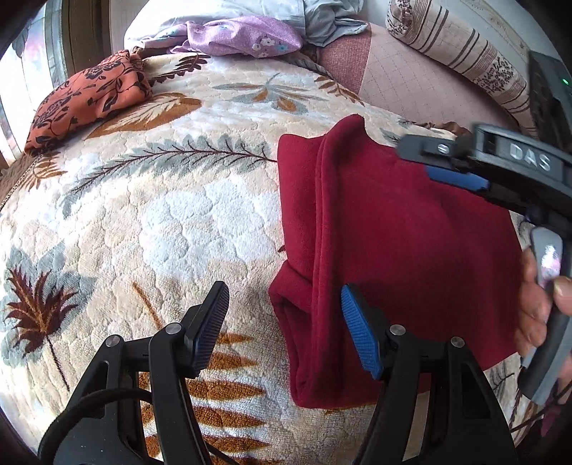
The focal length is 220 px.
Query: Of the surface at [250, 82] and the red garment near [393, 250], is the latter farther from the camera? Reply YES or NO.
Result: NO
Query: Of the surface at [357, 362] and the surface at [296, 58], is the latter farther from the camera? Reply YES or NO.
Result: YES
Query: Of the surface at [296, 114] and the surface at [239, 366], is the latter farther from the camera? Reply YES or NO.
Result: NO
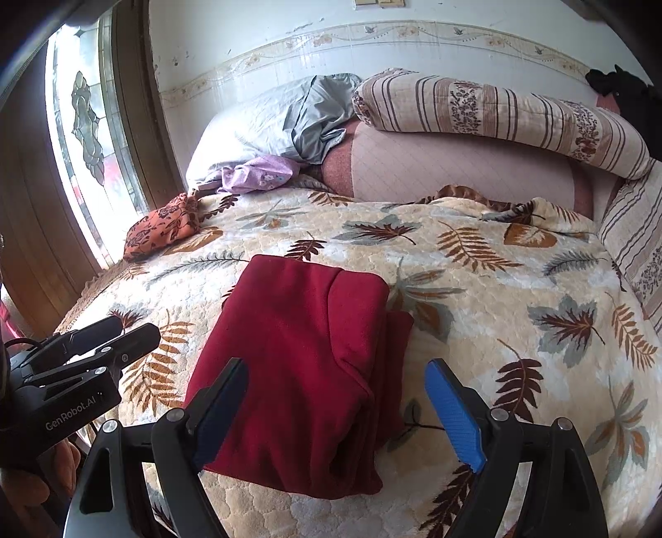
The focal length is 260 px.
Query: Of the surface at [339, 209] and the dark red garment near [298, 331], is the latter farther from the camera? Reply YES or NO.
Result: NO
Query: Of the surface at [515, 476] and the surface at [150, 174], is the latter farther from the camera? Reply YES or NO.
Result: YES
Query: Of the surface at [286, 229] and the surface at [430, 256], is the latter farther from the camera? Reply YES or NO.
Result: NO
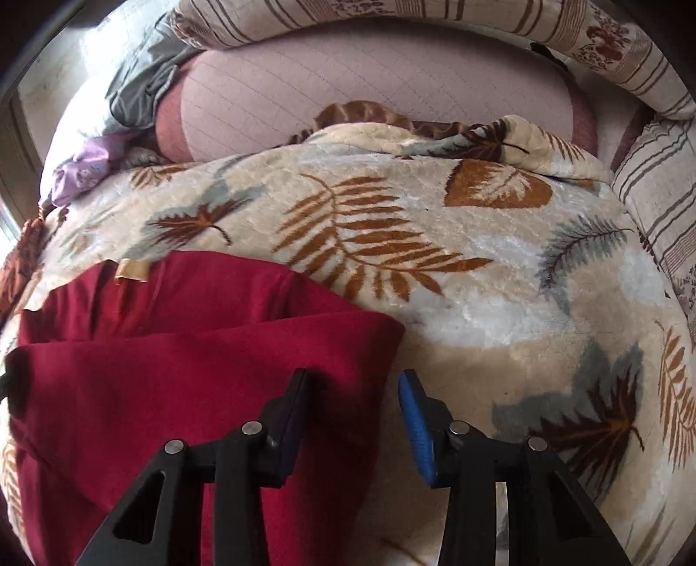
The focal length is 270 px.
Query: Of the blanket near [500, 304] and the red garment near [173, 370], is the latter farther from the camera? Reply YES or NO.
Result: NO
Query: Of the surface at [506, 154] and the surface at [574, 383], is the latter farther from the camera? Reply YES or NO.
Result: NO
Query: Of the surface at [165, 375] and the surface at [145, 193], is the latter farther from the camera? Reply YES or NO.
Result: YES
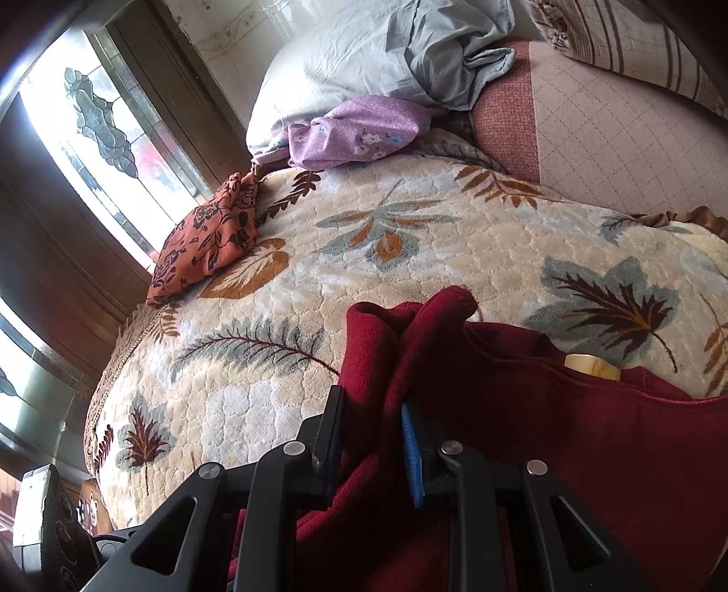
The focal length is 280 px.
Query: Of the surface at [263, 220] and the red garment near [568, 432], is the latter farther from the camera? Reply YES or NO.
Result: NO
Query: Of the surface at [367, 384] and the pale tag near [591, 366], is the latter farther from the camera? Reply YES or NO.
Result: YES
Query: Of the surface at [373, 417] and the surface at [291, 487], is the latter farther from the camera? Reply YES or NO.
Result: NO
